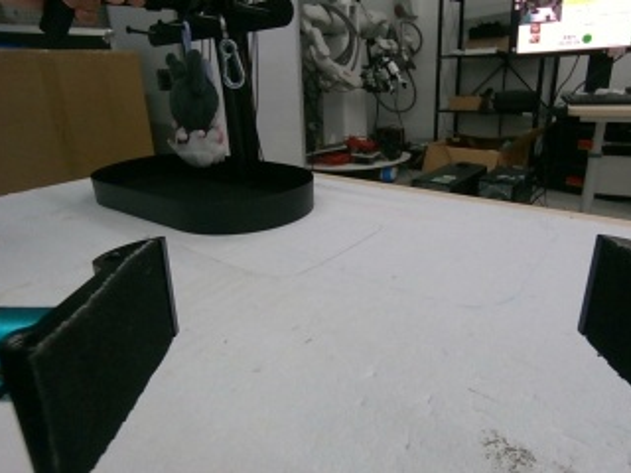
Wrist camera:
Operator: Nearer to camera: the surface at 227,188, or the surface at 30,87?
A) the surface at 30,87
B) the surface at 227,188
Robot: B)
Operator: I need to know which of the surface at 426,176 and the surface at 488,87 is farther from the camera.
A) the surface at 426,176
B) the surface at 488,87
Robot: B)
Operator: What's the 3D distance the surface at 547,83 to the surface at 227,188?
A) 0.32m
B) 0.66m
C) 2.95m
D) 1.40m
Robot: C)
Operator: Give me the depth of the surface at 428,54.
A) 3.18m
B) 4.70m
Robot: A)
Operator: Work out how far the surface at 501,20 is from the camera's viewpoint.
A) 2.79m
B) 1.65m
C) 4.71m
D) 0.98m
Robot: A)
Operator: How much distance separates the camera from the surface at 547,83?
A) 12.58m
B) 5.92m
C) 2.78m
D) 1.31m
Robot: C)
